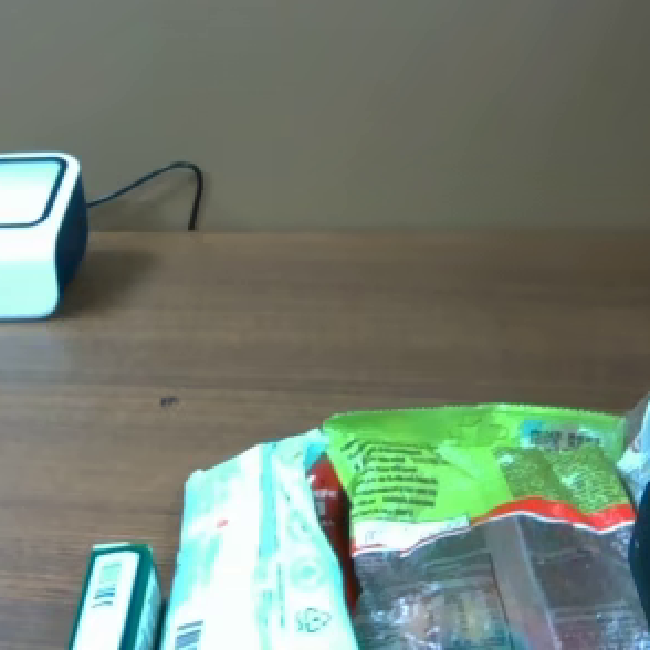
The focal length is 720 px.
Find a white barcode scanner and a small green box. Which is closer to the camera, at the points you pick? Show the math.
White barcode scanner: at (9, 237), depth ≈ 49.3 cm
Small green box: at (120, 602), depth ≈ 25.5 cm
Compare the depths: 25.5 < 49.3
Answer: small green box
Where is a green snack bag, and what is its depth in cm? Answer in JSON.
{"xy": [516, 520], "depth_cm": 27.5}
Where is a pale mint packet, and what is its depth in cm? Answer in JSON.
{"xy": [261, 562], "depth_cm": 26.2}
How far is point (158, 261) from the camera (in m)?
0.588
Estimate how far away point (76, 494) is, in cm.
35.4
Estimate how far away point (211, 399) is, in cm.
42.1
